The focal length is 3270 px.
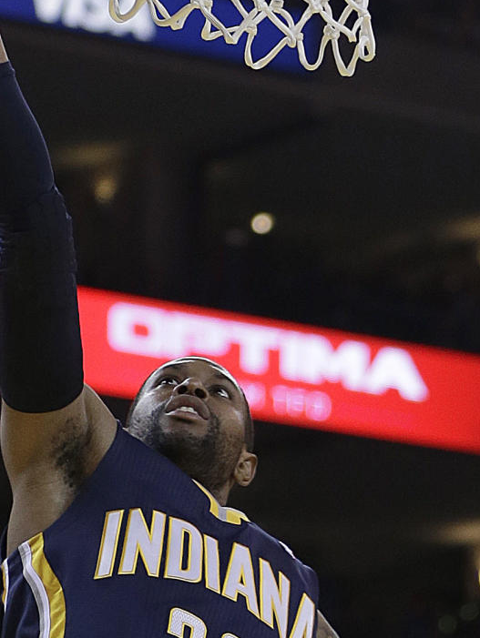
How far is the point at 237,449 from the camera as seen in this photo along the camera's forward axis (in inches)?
233

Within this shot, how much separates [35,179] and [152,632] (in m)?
0.72

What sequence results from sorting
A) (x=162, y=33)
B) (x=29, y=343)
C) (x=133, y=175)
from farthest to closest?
(x=133, y=175)
(x=162, y=33)
(x=29, y=343)

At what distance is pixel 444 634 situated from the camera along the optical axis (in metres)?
28.5

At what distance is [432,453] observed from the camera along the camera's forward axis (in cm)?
2993

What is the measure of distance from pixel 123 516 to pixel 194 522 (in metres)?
0.21

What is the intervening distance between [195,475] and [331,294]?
2060 centimetres

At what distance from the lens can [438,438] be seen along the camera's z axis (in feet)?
82.0

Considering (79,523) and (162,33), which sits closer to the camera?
(79,523)

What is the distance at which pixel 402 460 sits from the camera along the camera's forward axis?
1178 inches

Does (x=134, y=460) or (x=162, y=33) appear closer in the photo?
(x=134, y=460)

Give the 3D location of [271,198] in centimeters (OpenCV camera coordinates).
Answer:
(30, -115, 3130)

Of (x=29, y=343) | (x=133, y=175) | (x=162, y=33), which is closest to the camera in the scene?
(x=29, y=343)

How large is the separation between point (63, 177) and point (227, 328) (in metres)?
5.16

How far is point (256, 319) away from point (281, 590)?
18.5 meters

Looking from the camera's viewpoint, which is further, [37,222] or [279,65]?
[279,65]

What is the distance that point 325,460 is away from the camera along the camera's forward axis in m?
29.7

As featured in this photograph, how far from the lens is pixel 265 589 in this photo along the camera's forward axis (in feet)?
18.1

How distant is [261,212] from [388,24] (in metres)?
4.17

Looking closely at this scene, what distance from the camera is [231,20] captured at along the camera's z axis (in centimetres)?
2122

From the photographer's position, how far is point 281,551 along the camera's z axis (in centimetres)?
576

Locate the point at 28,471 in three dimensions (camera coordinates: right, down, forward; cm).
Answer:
(-34, 25, 527)

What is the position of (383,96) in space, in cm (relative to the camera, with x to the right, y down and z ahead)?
(119, -183, 2701)
